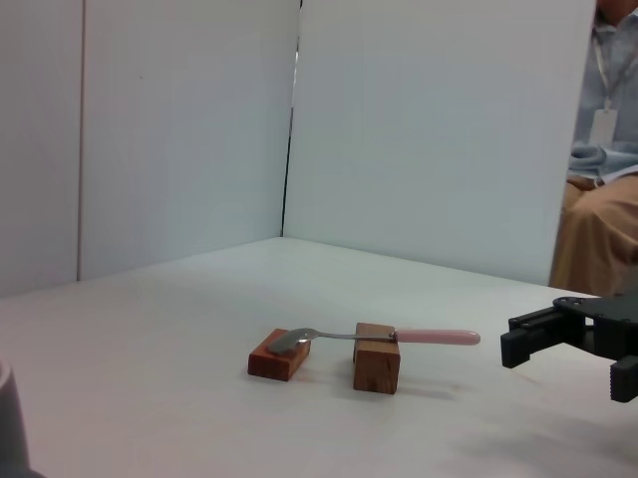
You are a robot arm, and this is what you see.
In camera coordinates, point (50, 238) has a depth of 613 mm.
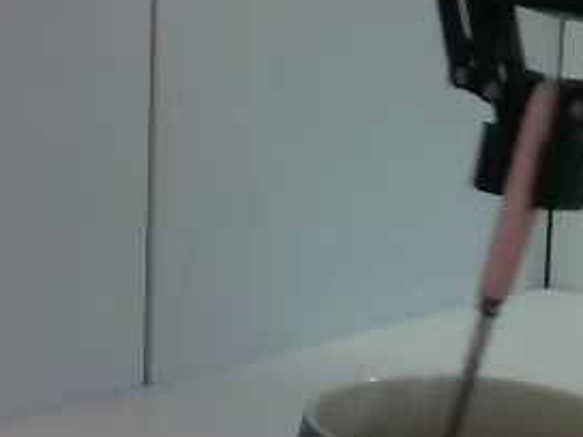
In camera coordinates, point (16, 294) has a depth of 628 mm.
